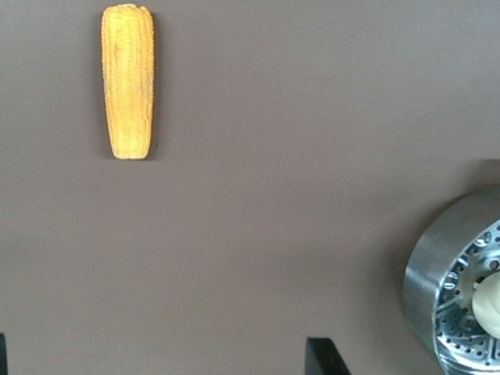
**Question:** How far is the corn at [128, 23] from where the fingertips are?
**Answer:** 0.385 metres from the fingertips.

